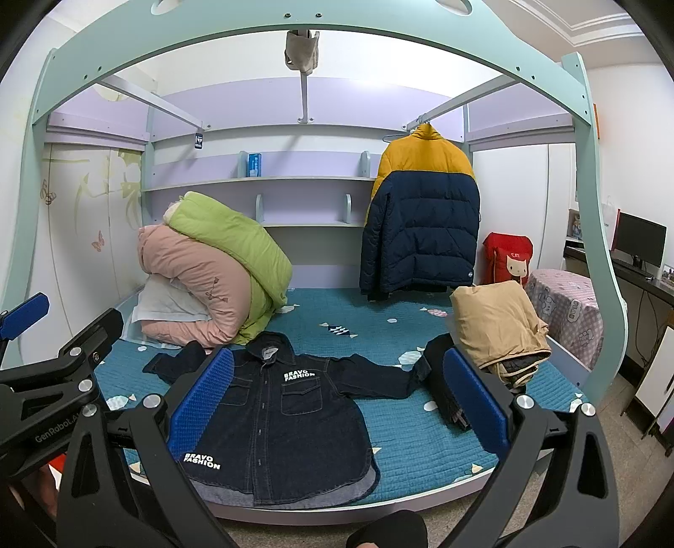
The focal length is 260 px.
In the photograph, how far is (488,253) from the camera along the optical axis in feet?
5.104

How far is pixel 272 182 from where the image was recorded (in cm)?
128.4

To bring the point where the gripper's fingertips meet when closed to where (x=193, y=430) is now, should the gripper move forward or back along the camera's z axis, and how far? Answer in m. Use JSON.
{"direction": "back", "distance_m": 0.058}

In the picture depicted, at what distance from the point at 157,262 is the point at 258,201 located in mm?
579

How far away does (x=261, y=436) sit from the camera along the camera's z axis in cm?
53.7

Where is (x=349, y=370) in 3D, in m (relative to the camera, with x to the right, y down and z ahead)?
(0.039, 0.298, 0.784)

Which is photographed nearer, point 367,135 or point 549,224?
point 367,135

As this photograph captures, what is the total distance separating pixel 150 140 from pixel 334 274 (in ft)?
4.664

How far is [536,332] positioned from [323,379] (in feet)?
2.100

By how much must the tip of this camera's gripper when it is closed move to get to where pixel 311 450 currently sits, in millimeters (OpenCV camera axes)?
(-60, 373, 380)

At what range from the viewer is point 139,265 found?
1191 mm

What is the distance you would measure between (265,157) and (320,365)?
1085 mm

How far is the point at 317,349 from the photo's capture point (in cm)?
94.3

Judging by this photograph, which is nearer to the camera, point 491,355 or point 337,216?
point 491,355

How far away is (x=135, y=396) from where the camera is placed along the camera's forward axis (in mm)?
562

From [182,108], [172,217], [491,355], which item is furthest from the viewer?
[182,108]

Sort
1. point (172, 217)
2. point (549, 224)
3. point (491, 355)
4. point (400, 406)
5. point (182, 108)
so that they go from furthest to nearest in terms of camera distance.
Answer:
1. point (549, 224)
2. point (182, 108)
3. point (172, 217)
4. point (400, 406)
5. point (491, 355)

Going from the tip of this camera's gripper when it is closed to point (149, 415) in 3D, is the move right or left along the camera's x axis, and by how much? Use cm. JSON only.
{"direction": "left", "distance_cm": 6.1}

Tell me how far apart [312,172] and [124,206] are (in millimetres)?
1069

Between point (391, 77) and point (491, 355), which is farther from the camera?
point (391, 77)

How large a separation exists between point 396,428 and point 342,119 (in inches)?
55.39

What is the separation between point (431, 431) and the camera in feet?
1.831

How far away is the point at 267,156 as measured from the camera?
1266mm

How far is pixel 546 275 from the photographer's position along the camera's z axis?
1.007 metres

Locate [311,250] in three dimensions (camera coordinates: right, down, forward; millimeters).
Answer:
(-141, -146, 1454)

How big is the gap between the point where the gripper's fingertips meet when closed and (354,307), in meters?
1.176

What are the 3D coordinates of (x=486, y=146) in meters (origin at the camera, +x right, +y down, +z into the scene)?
(0.823, -0.714, 1.129)
